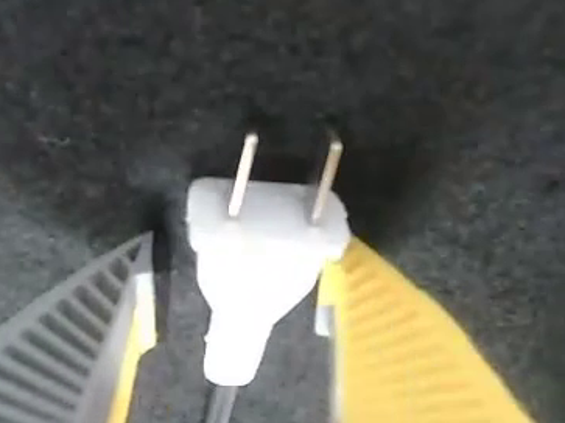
[INFO] pixel x=148, y=388 camera range: 161 mm
[INFO] more remote of pixel x=481, y=383 and the white two-prong plug at x=263, y=249: the white two-prong plug at x=263, y=249
[INFO] measured distance pixel x=559, y=307 to the white two-prong plug at x=263, y=249: 73 mm
[INFO] pixel x=435, y=3 distance to camera: 114 mm
[INFO] camera range to pixel x=559, y=307: 158 mm
[INFO] pixel x=39, y=117 depth (from camera): 117 mm
[INFO] pixel x=534, y=170 distance from lens: 136 mm
